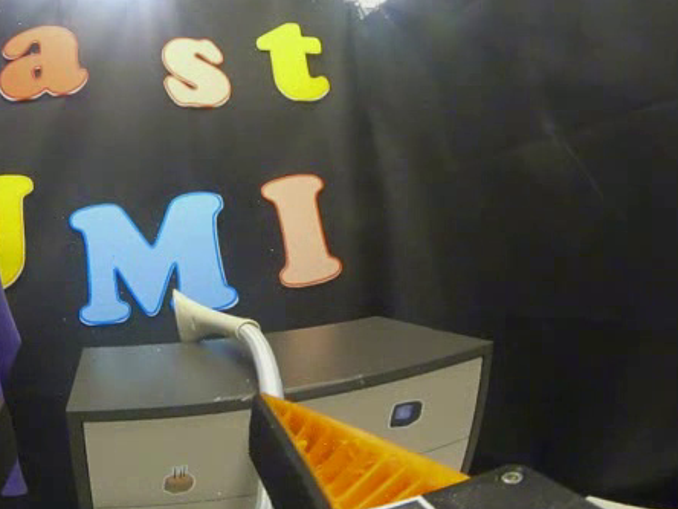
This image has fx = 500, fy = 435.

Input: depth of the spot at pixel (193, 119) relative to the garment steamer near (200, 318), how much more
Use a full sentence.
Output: In this image, the spot at pixel (193, 119) is behind the garment steamer near (200, 318) by roughly 353mm.
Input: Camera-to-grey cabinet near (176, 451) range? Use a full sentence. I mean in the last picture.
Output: In camera coordinates, the grey cabinet near (176, 451) has a depth of 471mm.
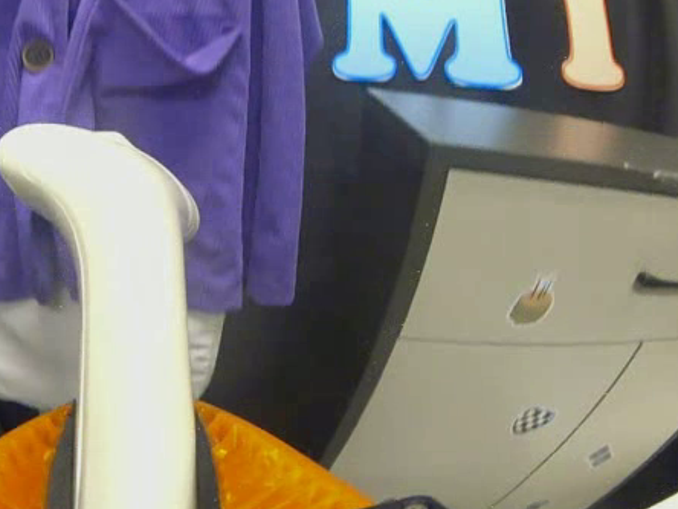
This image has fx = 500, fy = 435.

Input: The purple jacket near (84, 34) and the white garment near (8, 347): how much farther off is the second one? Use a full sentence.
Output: How much farther the white garment near (8, 347) is than the purple jacket near (84, 34) from the camera: 89mm.
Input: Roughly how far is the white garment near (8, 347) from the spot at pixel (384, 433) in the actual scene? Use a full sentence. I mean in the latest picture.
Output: The direct distance between the white garment near (8, 347) and the spot at pixel (384, 433) works out to 345mm.
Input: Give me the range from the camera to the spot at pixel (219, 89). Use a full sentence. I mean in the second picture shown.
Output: The spot at pixel (219, 89) has a depth from the camera of 290mm.
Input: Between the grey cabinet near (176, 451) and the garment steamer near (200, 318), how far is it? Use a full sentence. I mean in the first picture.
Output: The grey cabinet near (176, 451) lies at a distance from the garment steamer near (200, 318) of about 305mm.
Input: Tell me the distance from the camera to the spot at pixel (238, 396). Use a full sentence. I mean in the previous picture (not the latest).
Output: The camera sees the spot at pixel (238, 396) at a depth of 508mm.
